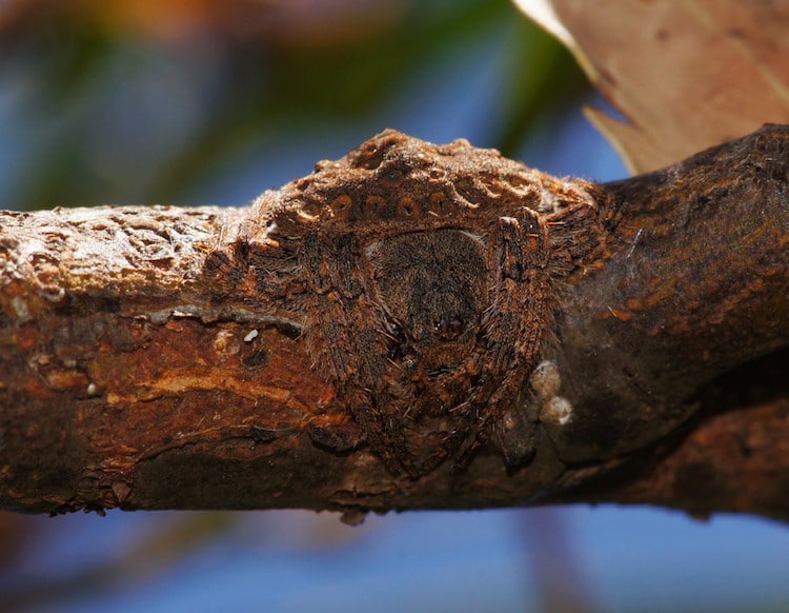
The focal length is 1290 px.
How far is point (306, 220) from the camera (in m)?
0.05
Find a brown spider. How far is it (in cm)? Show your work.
Location: (424, 289)
Endpoints: (351, 153), (516, 462)
Size in the image = sqrt((516 - 351)**2 + (462 - 153)**2) = 350 px
True size ~ 1.5 cm
Distance from the camera = focal length * true size / size in the image = 1290 * 1.5 / 350 = 5.5 cm
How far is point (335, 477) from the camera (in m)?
0.06
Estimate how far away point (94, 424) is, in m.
0.05
